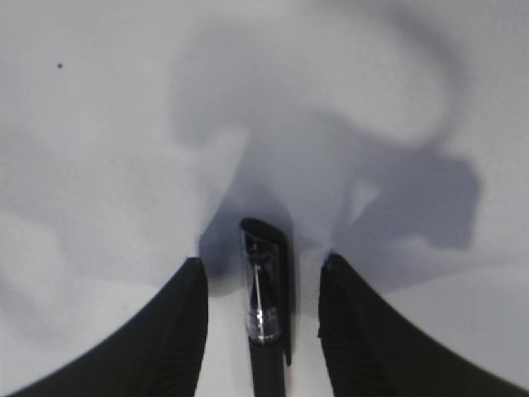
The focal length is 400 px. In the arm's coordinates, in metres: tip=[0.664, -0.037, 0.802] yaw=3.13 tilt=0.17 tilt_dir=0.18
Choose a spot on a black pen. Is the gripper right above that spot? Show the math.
Black pen: at (264, 307)
Spot straight below the gripper: (261, 268)
Offset right in the picture ≈ 0.002 m
Offset up in the picture ≈ -0.007 m
Picture right, in the arm's axes = (cos(yaw), sin(yaw)) = (cos(3.13), sin(3.13)) = (-1.000, 0.012)
Picture up, in the arm's axes = (-sin(yaw), cos(yaw)) = (-0.012, -1.000)
Move = offset right × picture right + offset up × picture up = 0.002 × (-1.000, 0.012) + (-0.007) × (-0.012, -1.000) = (-0.002, 0.007) m
New position = tip + move = (0.664, -0.037) + (-0.002, 0.007) = (0.662, -0.030) m
Distance to move = √((-0.002)² + 0.007²) = 0.007 m
Lined up (within 0.02 m)? 0.007 < 0.02, so yes
